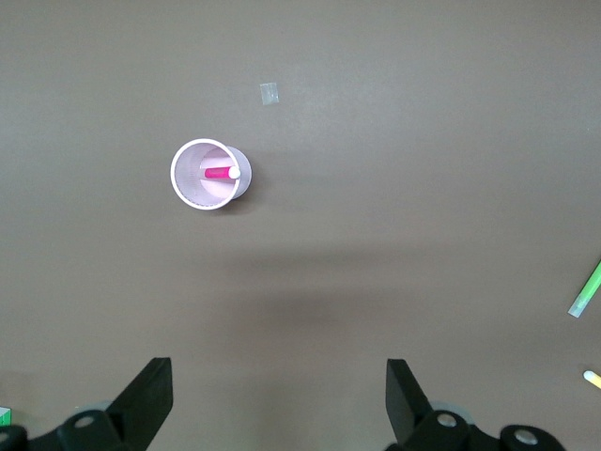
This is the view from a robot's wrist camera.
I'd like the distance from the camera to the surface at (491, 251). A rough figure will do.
Around 0.56 m.
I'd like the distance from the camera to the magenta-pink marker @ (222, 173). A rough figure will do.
Around 0.51 m.
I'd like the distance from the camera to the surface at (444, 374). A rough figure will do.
Around 0.61 m.
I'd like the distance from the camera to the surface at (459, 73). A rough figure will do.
Around 0.51 m.
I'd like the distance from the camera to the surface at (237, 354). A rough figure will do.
Around 0.62 m.
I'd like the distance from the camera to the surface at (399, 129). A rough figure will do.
Around 0.53 m.
